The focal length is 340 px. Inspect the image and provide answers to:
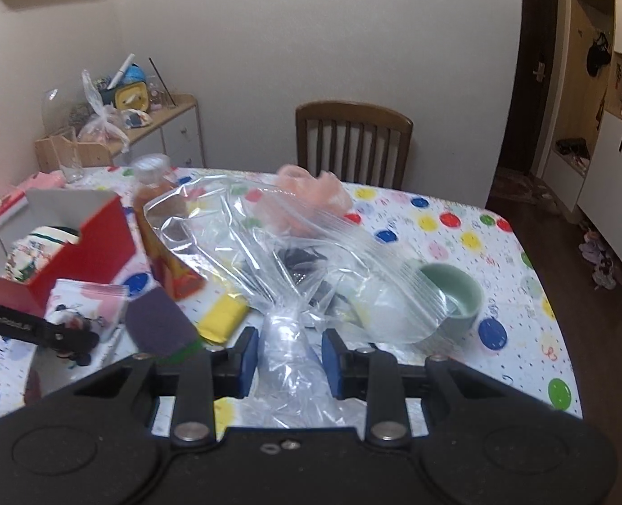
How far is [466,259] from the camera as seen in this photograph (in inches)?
19.43

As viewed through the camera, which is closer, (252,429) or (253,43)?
(252,429)

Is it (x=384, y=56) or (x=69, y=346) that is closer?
(x=69, y=346)

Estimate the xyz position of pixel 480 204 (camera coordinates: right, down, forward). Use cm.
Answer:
(74.6, -21.0, 133.7)

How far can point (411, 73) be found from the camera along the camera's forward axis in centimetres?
106.8

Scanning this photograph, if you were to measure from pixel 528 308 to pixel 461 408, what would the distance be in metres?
0.45

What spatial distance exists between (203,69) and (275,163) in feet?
1.65

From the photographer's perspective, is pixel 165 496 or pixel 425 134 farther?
pixel 425 134

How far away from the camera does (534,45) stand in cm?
190.1

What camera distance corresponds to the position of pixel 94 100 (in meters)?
0.82

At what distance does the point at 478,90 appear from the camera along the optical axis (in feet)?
3.44

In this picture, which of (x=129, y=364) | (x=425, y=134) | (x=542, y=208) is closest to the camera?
(x=129, y=364)

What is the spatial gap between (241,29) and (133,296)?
1.10m

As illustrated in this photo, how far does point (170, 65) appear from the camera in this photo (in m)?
1.15

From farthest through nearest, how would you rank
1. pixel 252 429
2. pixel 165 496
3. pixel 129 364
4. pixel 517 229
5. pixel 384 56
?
pixel 517 229 → pixel 384 56 → pixel 129 364 → pixel 252 429 → pixel 165 496

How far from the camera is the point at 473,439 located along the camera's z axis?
0.06 meters

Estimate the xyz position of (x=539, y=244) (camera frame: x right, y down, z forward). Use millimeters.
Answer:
(1487, -54, 1814)

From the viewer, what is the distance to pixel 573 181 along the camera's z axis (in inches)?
77.71

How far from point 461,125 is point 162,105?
3.883ft

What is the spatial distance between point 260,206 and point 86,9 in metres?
1.34

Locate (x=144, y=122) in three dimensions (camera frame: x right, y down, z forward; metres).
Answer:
(-0.549, -0.438, 0.962)

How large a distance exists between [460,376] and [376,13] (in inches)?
49.13

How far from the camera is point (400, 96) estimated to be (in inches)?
44.38
